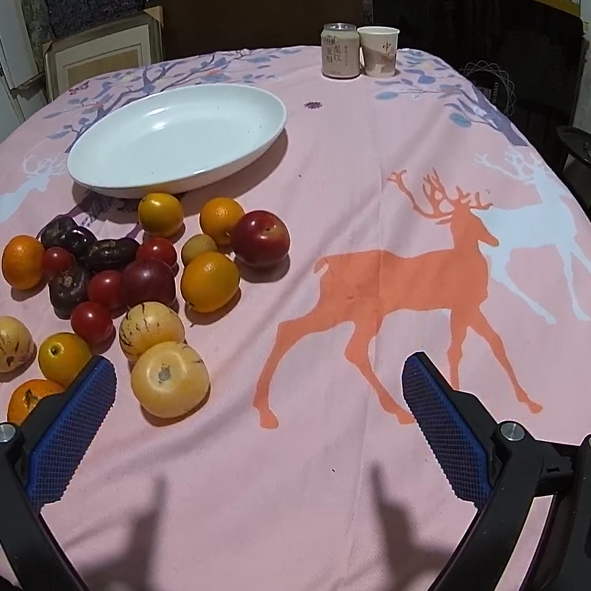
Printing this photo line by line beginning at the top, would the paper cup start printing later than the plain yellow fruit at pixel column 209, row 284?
No.
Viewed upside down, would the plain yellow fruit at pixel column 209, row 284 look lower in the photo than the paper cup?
No.
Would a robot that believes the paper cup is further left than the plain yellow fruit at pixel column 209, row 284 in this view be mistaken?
Yes.
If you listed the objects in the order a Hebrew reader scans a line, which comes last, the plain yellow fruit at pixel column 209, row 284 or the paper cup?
The plain yellow fruit.
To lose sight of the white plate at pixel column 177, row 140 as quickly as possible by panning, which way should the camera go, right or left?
Right.
